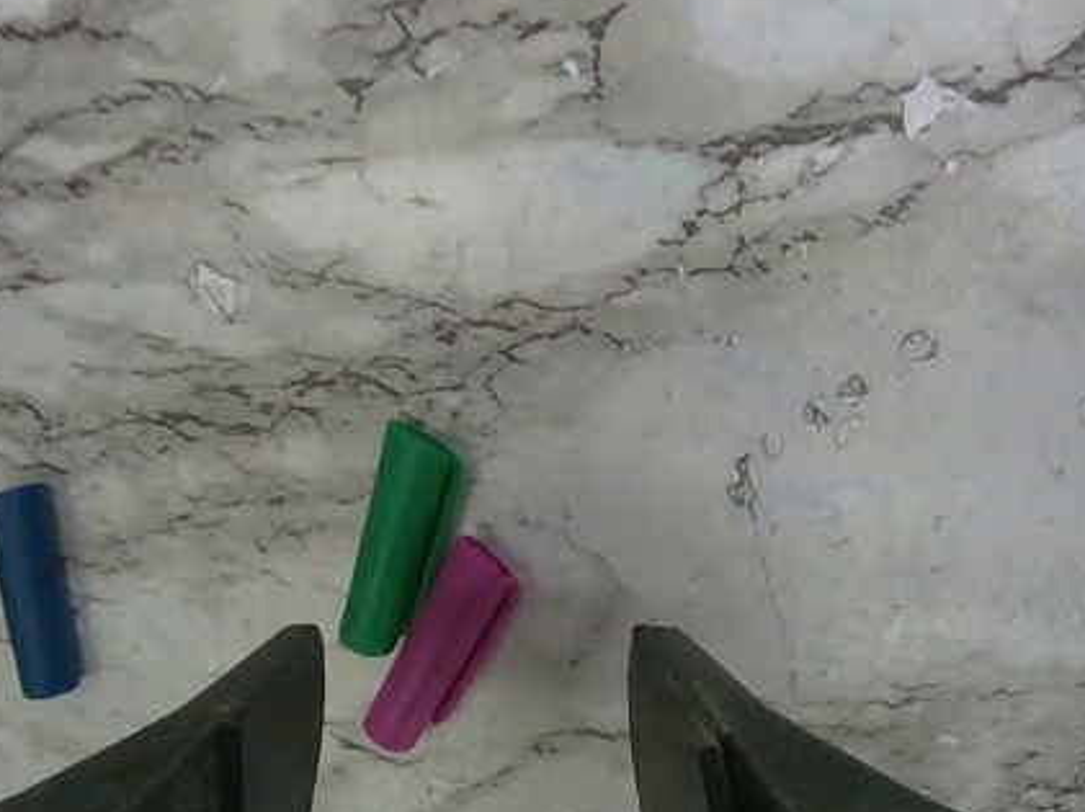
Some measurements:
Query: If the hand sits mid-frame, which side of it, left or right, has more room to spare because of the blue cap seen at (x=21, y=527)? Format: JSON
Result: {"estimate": "right"}
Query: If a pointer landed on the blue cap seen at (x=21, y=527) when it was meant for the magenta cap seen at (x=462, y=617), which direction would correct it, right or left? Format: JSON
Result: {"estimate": "right"}
